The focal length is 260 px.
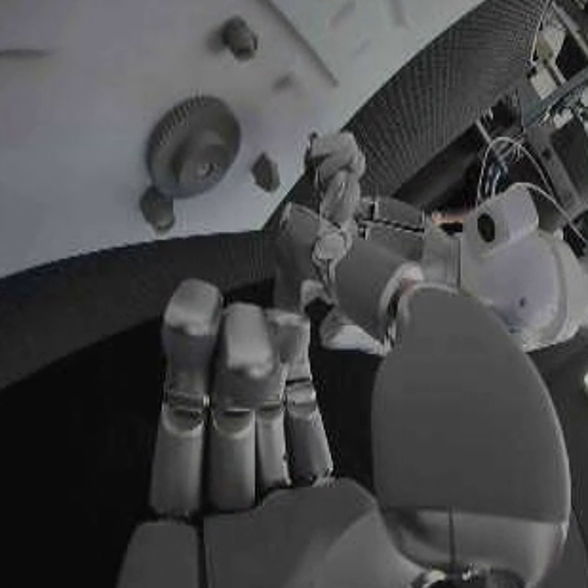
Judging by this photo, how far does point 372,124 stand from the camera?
277 mm

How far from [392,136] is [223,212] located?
0.841 feet

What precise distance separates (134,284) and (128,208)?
0.307ft

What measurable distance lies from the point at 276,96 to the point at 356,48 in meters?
0.063

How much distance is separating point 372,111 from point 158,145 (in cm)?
22.2

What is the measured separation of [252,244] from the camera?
0.361 metres

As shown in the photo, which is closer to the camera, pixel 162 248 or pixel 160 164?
pixel 160 164

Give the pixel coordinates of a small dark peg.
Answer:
(238, 37)

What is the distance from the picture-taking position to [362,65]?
0.572 ft

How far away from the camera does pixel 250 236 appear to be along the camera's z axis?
0.333 m

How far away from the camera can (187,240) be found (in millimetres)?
243

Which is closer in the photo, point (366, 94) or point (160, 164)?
point (160, 164)

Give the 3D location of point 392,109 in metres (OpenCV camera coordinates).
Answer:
(0.112, -0.183, 0.270)

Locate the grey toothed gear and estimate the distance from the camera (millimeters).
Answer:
(195, 141), 133 millimeters

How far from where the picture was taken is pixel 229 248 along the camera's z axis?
12.60 inches

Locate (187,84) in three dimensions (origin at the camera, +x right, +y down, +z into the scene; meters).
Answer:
(-0.059, -0.090, 0.118)

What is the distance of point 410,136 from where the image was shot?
0.364m

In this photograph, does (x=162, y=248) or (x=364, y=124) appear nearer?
(x=162, y=248)

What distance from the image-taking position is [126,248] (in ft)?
0.605
